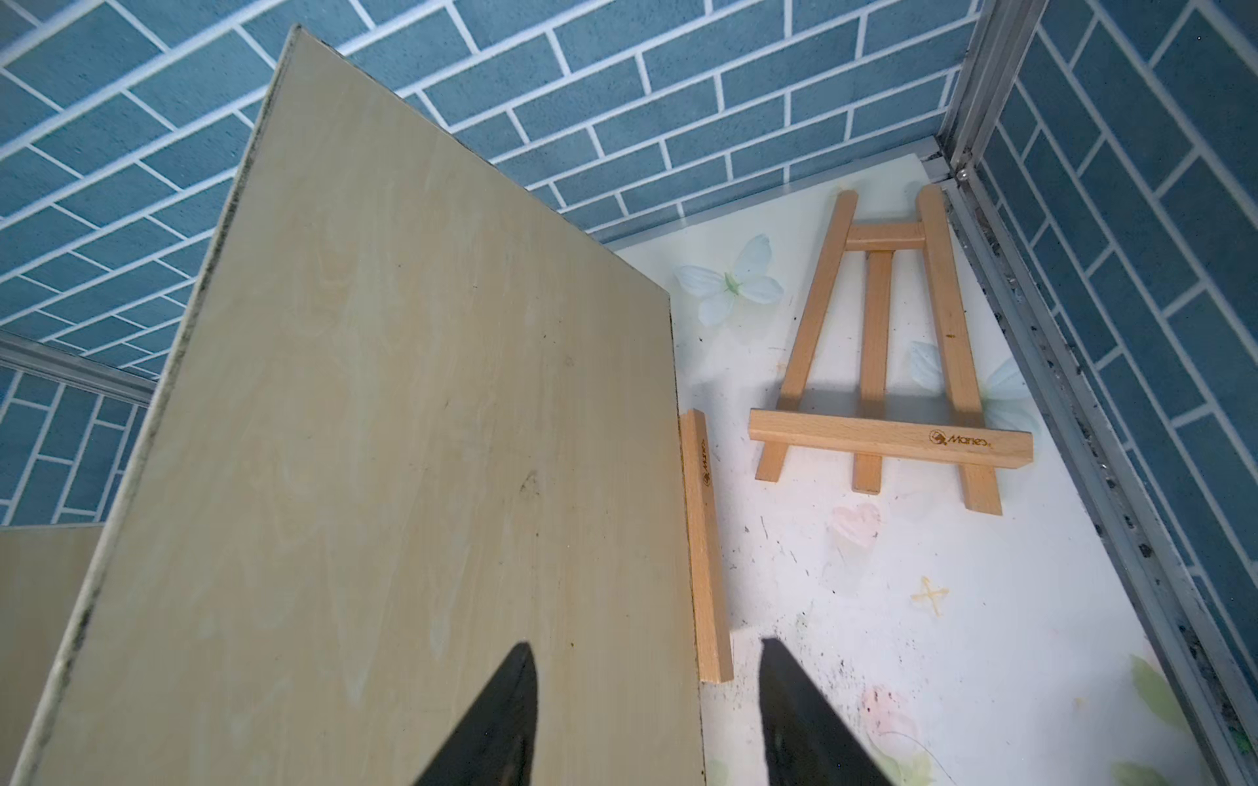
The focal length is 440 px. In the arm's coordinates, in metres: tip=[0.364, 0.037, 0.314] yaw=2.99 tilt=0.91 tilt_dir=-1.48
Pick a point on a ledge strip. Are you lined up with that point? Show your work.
Ledge strip: pixel (705, 545)
Where the gripper would land if lowered straight down: (746, 628)
Offset right in the image ≈ -0.021 m
Offset up in the image ≈ 0.053 m
Image right, in the arm's axes = (cos(yaw), sin(yaw)) = (cos(2.99), sin(2.99)) = (-0.989, 0.151)
Image up, in the arm's axes = (-sin(yaw), cos(yaw)) = (-0.151, -0.989)
Move = offset right × image right + offset up × image up = -0.021 × (-0.989, 0.151) + 0.053 × (-0.151, -0.989) = (0.013, -0.056) m
Target = tip + move = (0.364, 0.037) + (0.013, -0.056) = (0.377, -0.019) m
Length of the move = √(0.013² + (-0.056)²) = 0.057 m
Lined up (within 0.02 m)? 0.057 ≥ 0.02, so no
